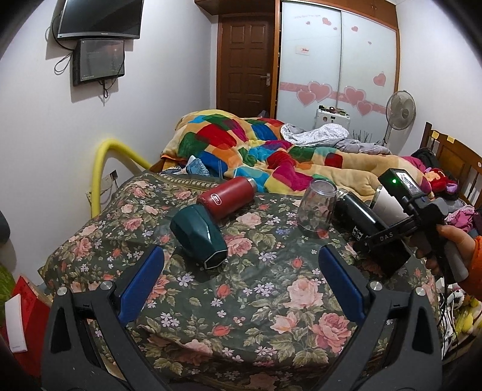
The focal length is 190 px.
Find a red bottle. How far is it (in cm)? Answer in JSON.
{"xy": [228, 197], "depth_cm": 34.8}
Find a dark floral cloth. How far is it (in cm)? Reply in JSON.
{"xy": [261, 321], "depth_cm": 20.4}
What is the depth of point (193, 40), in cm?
167.8
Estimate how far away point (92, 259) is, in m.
0.295
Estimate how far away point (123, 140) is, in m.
1.175
